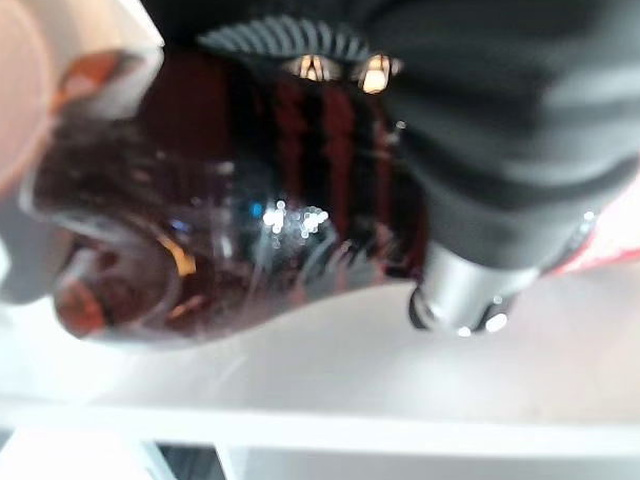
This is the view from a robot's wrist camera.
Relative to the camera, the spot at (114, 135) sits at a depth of 82 mm.
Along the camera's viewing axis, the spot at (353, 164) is 90 mm out.
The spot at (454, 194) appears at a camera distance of 66 mm.
